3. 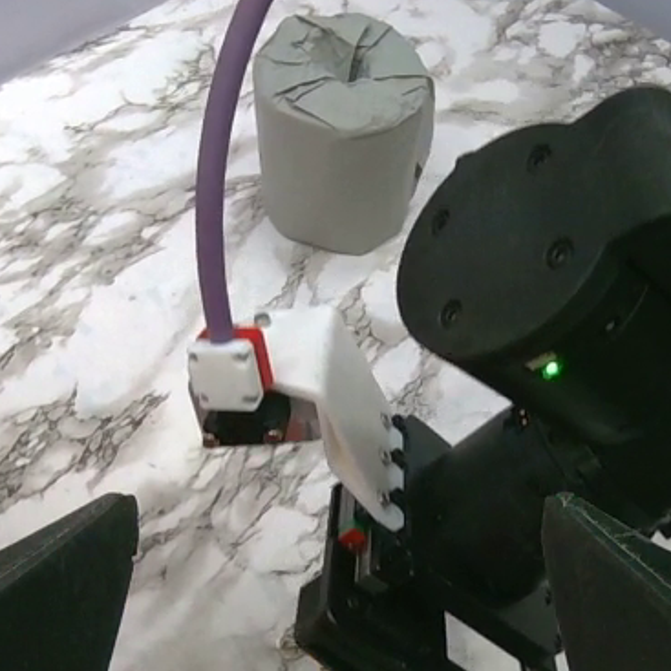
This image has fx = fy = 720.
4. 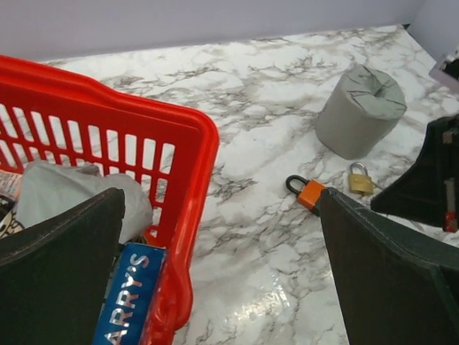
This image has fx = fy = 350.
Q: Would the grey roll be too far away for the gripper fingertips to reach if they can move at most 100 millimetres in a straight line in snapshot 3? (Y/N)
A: Y
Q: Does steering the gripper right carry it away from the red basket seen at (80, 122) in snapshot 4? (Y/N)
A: Y
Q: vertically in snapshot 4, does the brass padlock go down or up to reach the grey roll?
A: up
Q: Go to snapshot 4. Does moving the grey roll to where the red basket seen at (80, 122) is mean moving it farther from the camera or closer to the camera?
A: closer
